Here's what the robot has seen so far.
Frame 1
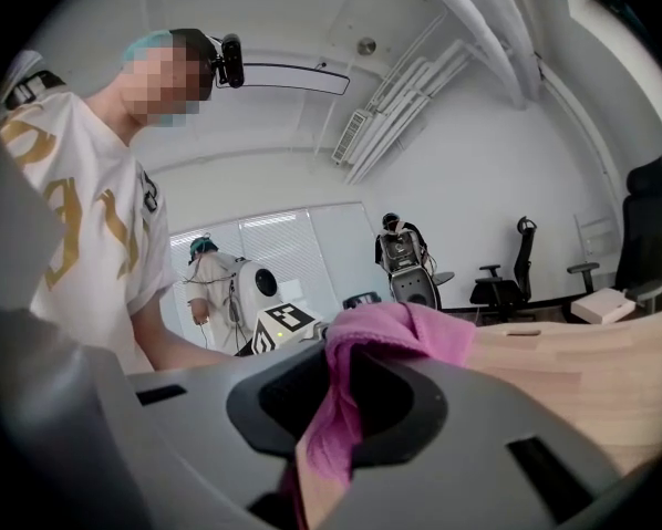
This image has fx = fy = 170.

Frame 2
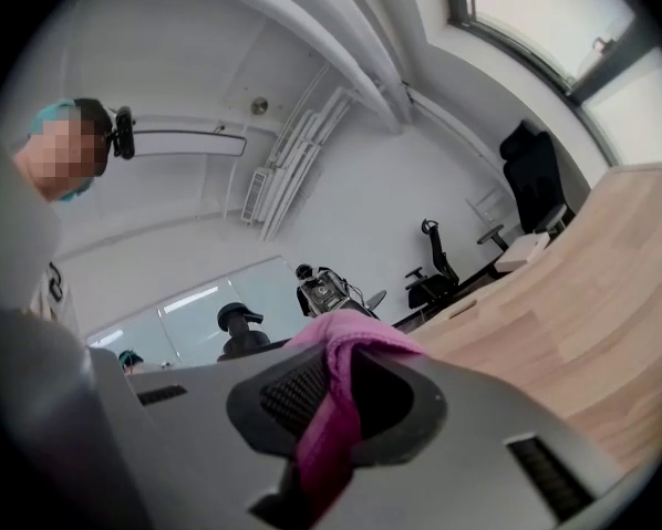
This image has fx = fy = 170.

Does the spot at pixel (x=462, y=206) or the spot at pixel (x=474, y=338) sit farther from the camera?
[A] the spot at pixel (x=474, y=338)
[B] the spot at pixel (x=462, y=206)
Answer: [B]
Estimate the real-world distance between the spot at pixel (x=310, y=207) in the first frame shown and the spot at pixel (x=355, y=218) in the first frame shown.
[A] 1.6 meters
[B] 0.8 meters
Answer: [B]
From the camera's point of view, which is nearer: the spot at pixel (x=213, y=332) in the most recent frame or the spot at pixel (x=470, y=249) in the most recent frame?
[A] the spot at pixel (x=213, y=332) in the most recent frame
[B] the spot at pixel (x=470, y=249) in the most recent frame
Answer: [B]
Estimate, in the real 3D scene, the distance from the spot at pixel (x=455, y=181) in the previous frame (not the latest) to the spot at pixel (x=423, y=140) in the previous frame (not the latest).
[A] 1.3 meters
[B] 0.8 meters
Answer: [B]
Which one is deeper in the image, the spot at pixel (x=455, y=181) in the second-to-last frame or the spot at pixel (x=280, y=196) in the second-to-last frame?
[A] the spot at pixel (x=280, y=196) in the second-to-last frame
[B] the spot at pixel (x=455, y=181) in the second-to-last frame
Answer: [A]
